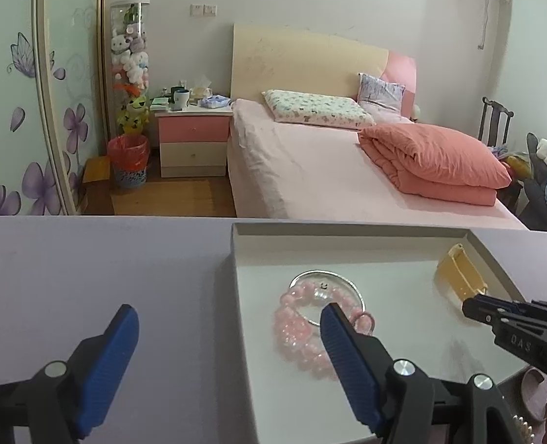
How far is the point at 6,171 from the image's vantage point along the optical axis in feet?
2.36

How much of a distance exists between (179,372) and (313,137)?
1.48m

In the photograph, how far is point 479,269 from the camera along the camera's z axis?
1.063ft

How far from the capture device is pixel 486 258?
1.046ft

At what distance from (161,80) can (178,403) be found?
2.07m

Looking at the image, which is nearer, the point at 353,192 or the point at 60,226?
the point at 60,226

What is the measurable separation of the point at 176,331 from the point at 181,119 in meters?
1.68

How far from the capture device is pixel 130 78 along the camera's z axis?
1.55m

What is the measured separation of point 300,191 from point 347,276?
0.78 metres

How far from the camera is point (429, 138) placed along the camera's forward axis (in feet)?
3.86

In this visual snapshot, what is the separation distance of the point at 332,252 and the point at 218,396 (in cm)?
18.6

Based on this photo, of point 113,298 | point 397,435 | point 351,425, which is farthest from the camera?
point 113,298

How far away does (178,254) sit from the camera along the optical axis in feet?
0.92

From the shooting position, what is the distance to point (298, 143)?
4.698 ft

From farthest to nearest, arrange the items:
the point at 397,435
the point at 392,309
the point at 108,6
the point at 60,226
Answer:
the point at 108,6 > the point at 60,226 > the point at 392,309 > the point at 397,435

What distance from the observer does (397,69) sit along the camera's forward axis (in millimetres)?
2021

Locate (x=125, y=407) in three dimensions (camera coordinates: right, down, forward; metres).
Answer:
(-0.094, 0.123, 0.152)

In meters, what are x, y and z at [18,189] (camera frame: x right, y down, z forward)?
(-0.931, -0.134, 0.807)

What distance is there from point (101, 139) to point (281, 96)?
123.3 centimetres

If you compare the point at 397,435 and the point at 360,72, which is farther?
the point at 360,72

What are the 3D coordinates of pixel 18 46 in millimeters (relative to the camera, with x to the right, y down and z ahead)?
(-905, -685, 658)

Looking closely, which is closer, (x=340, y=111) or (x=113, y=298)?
(x=113, y=298)

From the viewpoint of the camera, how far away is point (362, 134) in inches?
59.81
